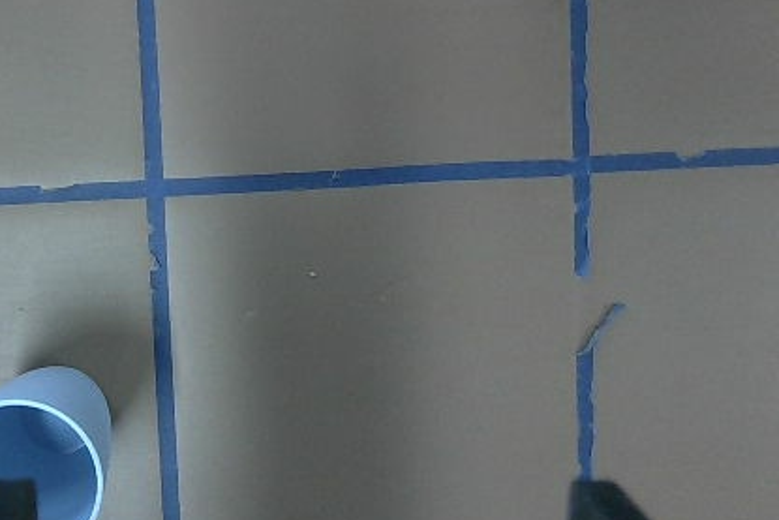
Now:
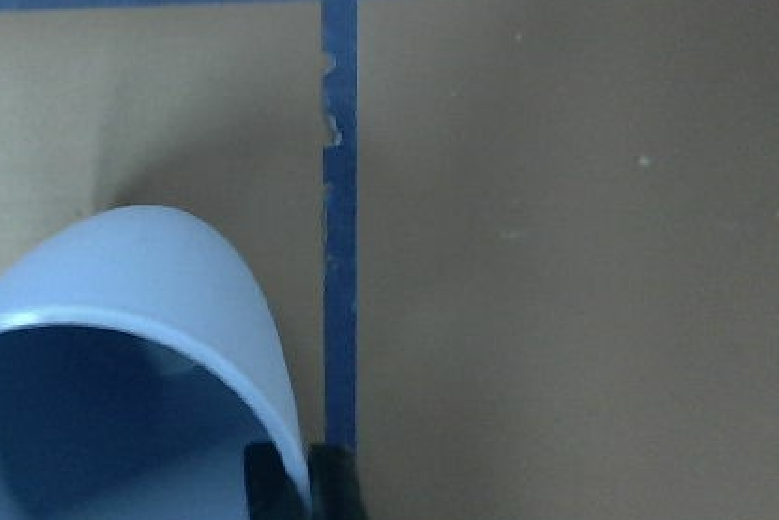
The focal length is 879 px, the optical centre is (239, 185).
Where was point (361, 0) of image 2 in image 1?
[167, 199]
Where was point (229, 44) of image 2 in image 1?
[101, 220]
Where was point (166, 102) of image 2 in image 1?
[68, 250]
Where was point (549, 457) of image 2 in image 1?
[283, 443]
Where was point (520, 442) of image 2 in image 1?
[267, 434]
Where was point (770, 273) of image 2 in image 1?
[386, 333]
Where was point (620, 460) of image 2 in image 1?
[322, 443]
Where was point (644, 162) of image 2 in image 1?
[315, 276]
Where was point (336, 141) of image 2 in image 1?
[158, 269]
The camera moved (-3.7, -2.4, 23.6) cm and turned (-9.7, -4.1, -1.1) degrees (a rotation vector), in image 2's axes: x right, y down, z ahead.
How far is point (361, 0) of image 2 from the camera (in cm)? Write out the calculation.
Match in image 1: (167, 199)
Lens distortion: small
Corrected for the turn = (167, 199) rotated by (9.7, 4.1, 1.1) degrees = (231, 48)
Parallax in x = 231 - 361 = -130 px
Pixels from centre = 231 - 239 = -8 px
Depth = (focal length * move right - pixels from centre * move ahead) / parallax = (879 * (-3.7) - (-8) * 23.6) / (-130) = (-3252.3 - (-188.8)) / (-130) = -3063.5 / (-130) = 23.6 cm
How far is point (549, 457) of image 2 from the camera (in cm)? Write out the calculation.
Match in image 1: (283, 443)
Lens distortion: small
Corrected for the turn = (283, 443) rotated by (9.7, 4.1, 1.1) degrees = (341, 290)
Parallax in x = 341 - 549 = -208 px
Pixels from centre = 341 - 239 = 102 px
Depth = (focal length * move right - pixels from centre * move ahead) / parallax = (879 * (-3.7) - 102 * 23.6) / (-208) = (-3252.3 - 2407.2) / (-208) = -5659.5 / (-208) = 27.2 cm
